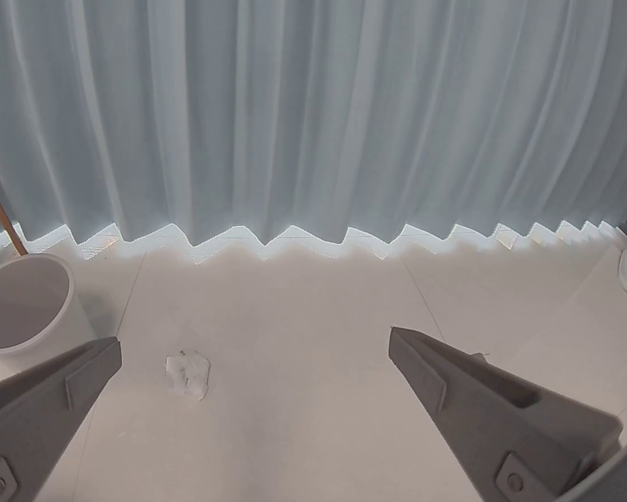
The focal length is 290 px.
From the surface at 288,280 to the surface at 328,244 it is 20 centimeters.
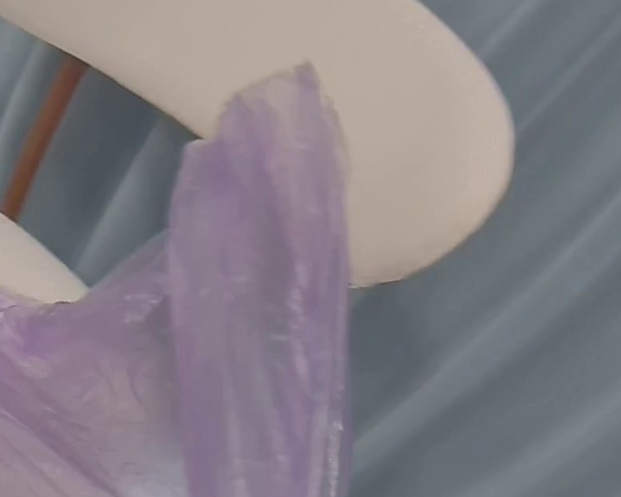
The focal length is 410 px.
From the surface at 426,217 to the surface at 159,132 it is 33 centimeters.
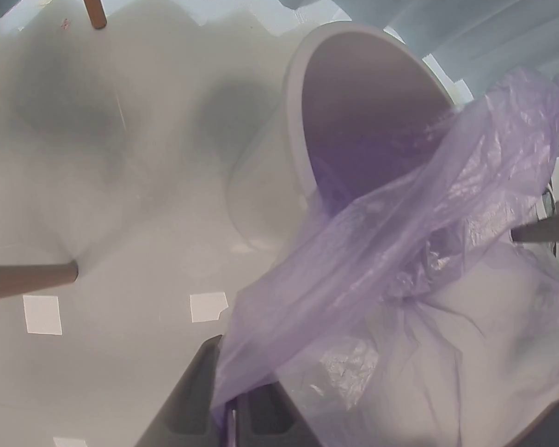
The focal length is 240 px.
From the surface at 188,282 to the surface at 5,281 it is 23 centimeters.
